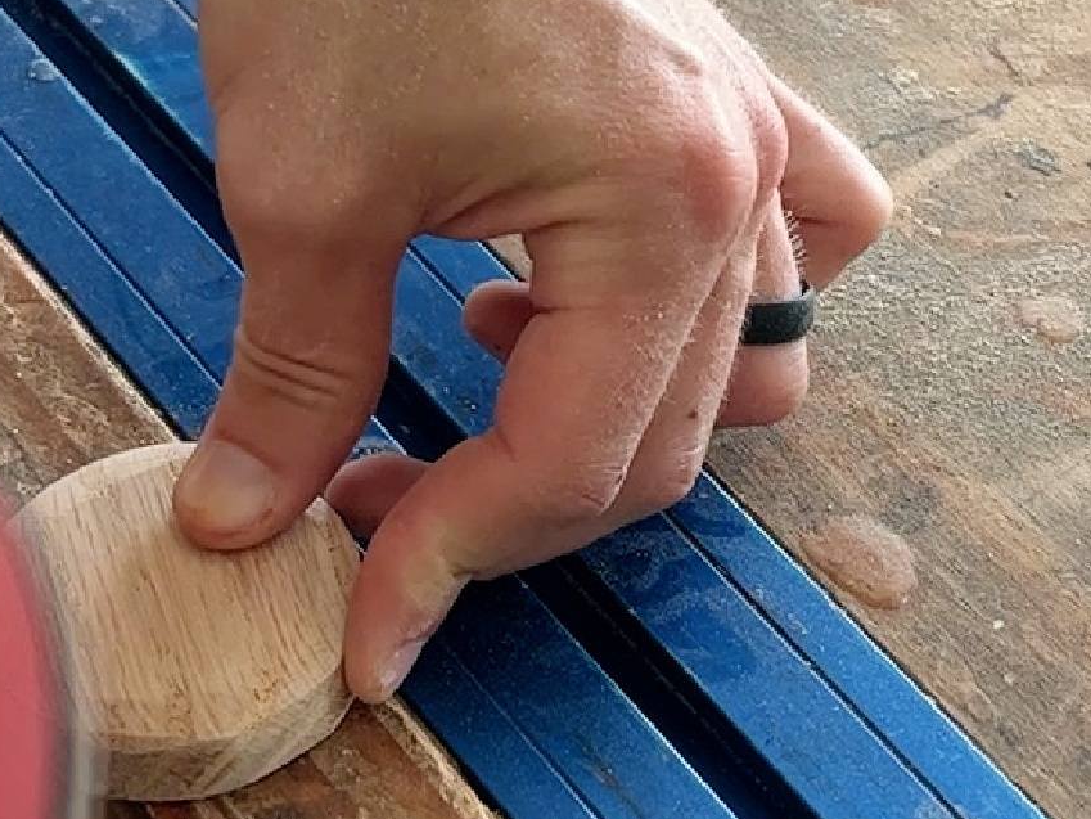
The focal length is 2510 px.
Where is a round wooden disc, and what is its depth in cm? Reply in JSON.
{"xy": [193, 629], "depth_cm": 36.9}
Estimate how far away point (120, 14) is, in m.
0.453
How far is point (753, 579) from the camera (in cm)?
40.0
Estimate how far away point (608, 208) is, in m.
0.347
